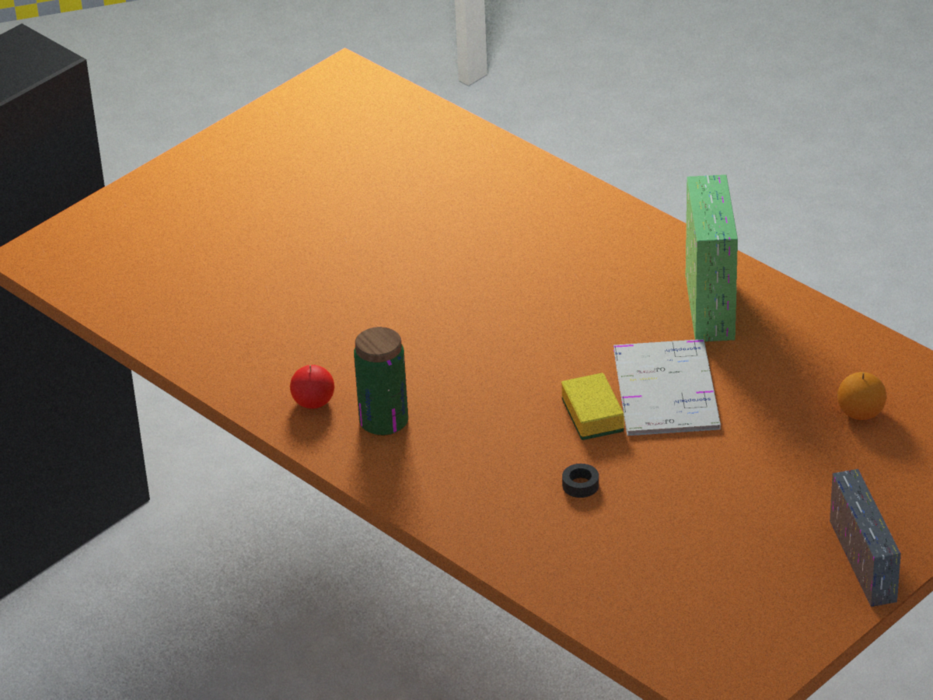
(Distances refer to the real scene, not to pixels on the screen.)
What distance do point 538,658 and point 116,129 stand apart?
191.2 cm

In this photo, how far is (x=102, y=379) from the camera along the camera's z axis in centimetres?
511.7

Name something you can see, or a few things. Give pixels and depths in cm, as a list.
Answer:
- box (711, 257): 420.4 cm

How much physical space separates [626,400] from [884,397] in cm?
37.6

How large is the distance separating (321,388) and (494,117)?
2.231m

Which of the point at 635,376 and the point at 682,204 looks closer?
the point at 635,376

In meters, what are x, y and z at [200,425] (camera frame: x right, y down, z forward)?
(-0.518, 0.146, 5.535)

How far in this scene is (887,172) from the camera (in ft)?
20.013

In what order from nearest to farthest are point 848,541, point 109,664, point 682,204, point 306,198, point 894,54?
point 848,541 < point 306,198 < point 109,664 < point 682,204 < point 894,54

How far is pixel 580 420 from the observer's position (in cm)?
412.1

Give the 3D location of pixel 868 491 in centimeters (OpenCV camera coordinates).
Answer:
(54.9, 19.3, 389.5)

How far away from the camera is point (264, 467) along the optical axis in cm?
543.1

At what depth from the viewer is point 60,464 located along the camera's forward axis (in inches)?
202.06

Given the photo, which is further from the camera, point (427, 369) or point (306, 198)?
point (306, 198)

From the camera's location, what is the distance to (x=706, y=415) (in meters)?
4.156

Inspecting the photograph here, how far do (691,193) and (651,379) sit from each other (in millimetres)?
292

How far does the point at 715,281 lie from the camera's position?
423.2cm

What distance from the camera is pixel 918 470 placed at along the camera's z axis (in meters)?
4.061
